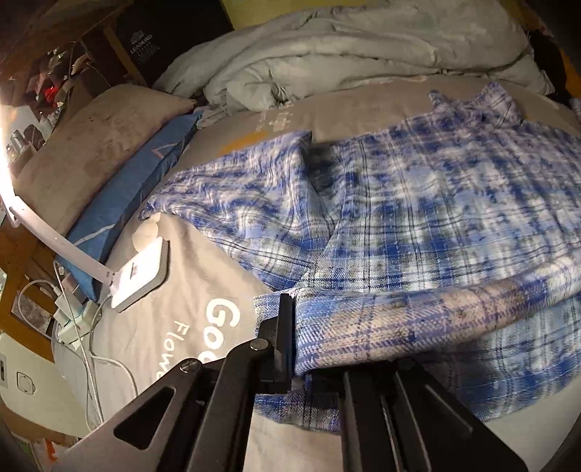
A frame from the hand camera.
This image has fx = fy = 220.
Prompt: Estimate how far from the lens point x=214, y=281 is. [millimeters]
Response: 226

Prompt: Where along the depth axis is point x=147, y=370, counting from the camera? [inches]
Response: 7.1

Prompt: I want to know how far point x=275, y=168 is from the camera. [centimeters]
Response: 28.2

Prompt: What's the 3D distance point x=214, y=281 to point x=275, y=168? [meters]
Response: 0.162

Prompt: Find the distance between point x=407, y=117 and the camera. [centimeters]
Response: 30.5

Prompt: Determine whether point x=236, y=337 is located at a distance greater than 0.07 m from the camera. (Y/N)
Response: Y

